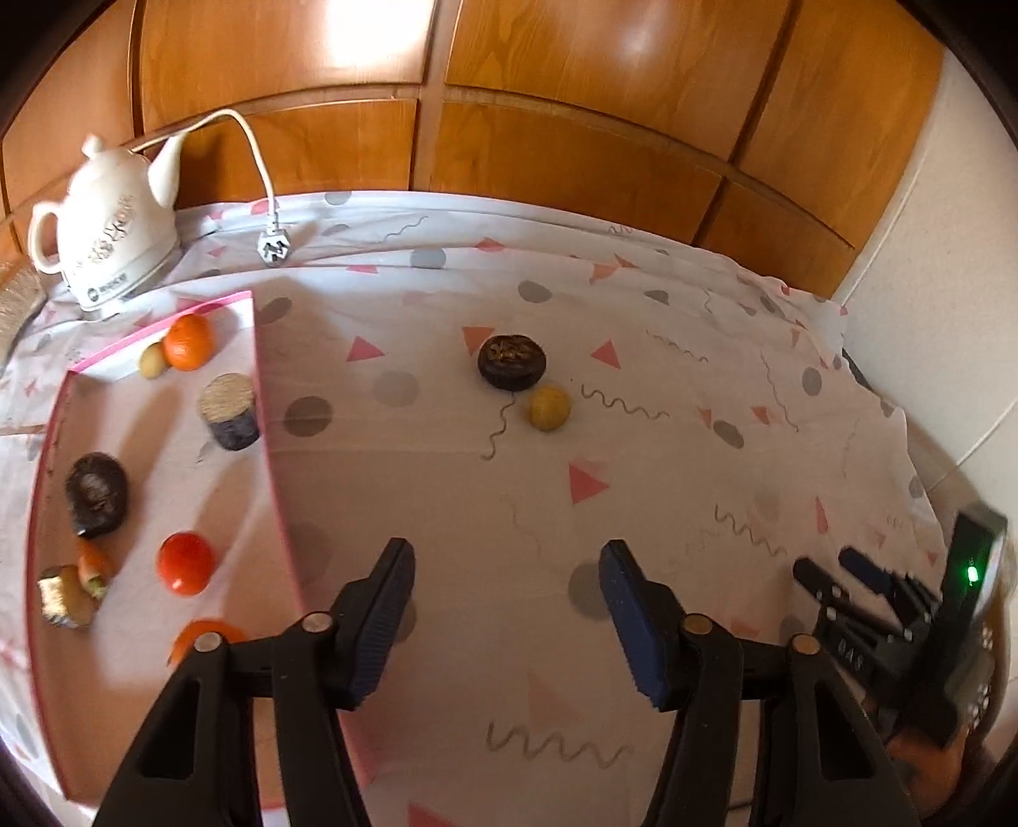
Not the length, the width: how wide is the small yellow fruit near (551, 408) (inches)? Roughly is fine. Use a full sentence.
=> The real-world width of the small yellow fruit near (551, 408) is close to 1 in.
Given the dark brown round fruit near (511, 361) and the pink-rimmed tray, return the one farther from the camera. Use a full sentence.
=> Of the dark brown round fruit near (511, 361) and the pink-rimmed tray, the camera is farther from the dark brown round fruit.
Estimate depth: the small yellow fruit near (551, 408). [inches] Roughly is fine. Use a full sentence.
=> Looking through the camera, the small yellow fruit near (551, 408) is about 9 in away.
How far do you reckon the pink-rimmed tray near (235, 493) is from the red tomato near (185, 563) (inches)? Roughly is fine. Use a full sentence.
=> The 3D distance between the pink-rimmed tray and the red tomato comes to 2 in.
